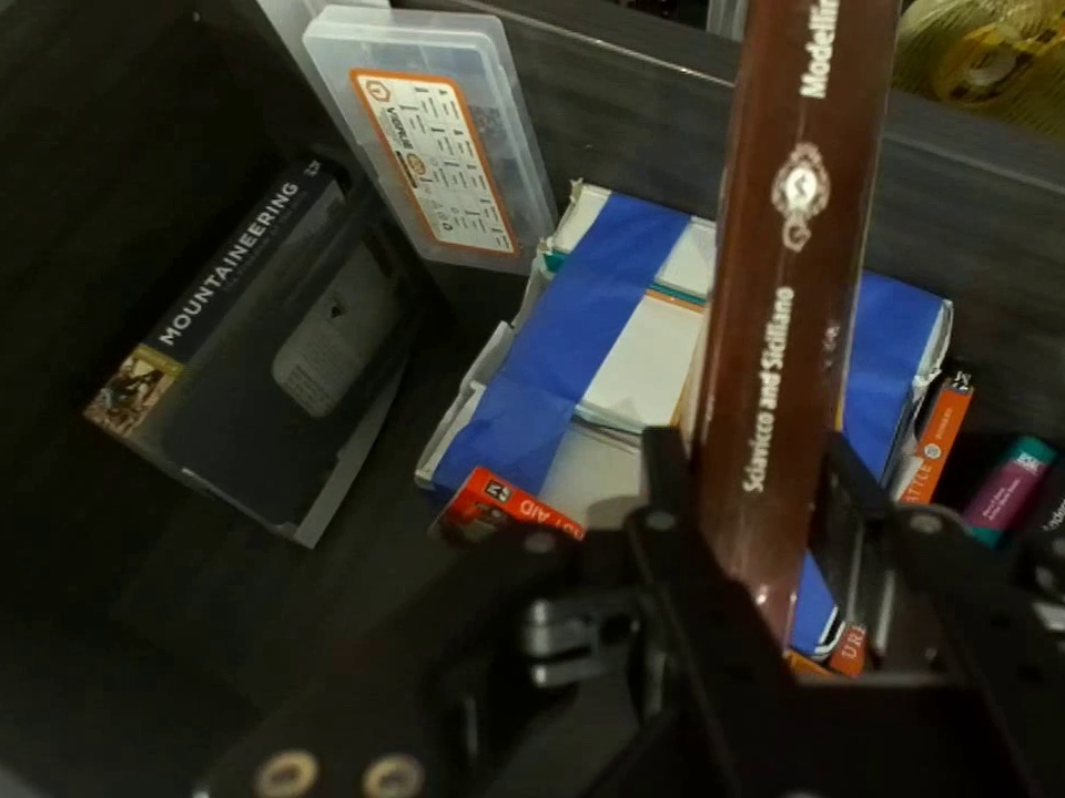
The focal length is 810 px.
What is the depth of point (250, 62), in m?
0.490
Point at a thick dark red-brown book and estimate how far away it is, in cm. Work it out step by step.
Location: (814, 68)
Opposite edges: (710, 301), (850, 322)
Span in the image = sqrt((850 - 710)**2 + (322 - 301)**2) = 142 px
Physical span ~ 2.6 cm
Distance from the camera = focal length * physical span / span in the image = 810 * 2.6 / 142 = 14.8 cm
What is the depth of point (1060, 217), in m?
0.327
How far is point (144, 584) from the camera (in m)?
0.608
